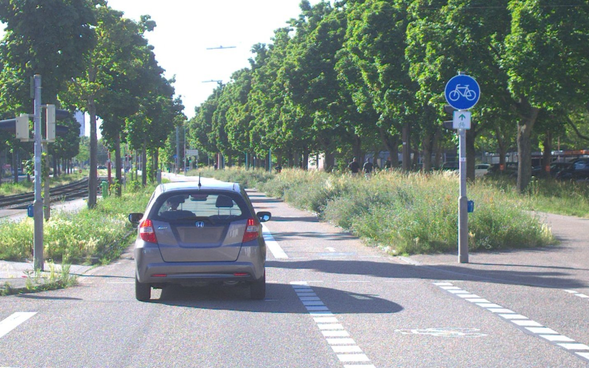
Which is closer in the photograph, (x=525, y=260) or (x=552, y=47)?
(x=525, y=260)

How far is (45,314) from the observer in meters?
16.0

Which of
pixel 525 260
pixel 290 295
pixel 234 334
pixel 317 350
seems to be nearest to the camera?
pixel 317 350

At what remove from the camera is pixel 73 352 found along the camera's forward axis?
41.2 ft

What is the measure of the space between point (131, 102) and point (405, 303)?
33.3 metres

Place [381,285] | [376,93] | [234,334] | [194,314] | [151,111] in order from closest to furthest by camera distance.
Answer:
[234,334] → [194,314] → [381,285] → [151,111] → [376,93]

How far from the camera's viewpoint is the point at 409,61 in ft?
196

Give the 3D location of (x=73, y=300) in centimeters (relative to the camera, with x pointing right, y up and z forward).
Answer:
(-280, -147, 1782)

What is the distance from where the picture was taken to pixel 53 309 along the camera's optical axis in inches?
654

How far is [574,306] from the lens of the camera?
57.2ft

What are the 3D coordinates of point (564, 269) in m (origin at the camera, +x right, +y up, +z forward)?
(4.33, -1.36, 22.65)

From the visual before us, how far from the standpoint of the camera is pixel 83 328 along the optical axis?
14624 millimetres

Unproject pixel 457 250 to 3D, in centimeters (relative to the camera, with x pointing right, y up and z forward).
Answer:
(304, -123, 2630)

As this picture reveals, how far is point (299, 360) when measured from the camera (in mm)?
12116

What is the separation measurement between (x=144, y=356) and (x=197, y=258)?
485 cm

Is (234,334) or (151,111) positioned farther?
(151,111)

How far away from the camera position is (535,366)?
11.7 metres

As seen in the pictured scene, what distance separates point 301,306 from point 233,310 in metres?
0.97

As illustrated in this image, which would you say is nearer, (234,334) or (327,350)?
(327,350)

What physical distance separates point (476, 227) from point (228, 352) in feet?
47.5

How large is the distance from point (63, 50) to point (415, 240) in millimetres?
8218

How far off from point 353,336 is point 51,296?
6.27 meters

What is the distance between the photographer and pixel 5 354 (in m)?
12.5
